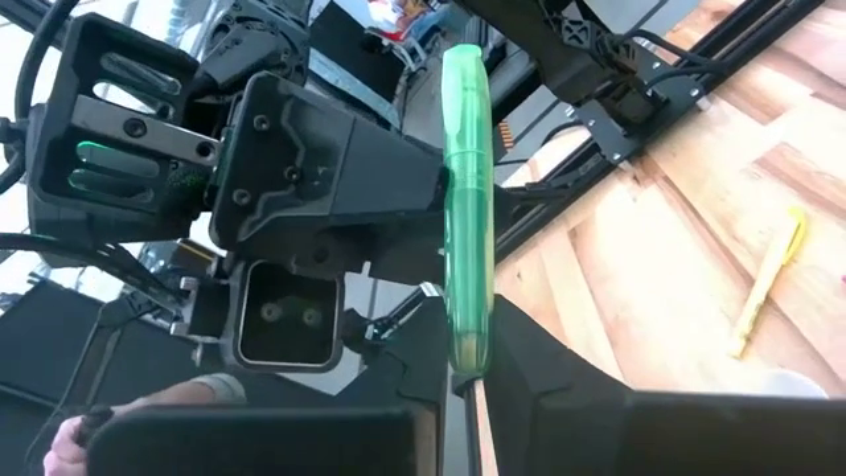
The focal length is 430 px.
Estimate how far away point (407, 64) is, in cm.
524.5
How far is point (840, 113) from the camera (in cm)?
36.9
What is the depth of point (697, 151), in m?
0.47
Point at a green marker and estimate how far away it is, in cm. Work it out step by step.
Pixel: (465, 94)
Opposite edges: (465, 45), (471, 374)
Size in the image = √((471 − 465)² + (374 − 45)²) = 329 px
Actual size ≈ 8.0 cm
Distance from the camera = focal length × actual size / size in the image = 430 × 8.0 / 329 = 10.5 cm
